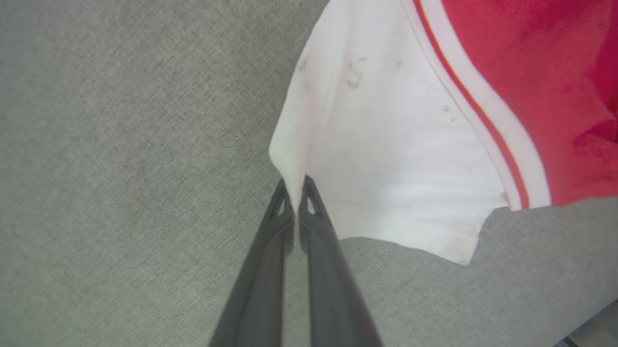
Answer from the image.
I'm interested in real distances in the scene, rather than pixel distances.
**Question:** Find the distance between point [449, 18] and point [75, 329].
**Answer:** about 0.309 m

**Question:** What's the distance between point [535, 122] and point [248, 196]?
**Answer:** about 0.168 m

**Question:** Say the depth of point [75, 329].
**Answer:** about 0.153 m

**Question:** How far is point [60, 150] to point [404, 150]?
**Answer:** about 0.202 m

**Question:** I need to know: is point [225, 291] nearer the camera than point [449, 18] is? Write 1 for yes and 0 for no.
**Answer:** 0

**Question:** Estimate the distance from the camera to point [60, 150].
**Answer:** about 0.134 m

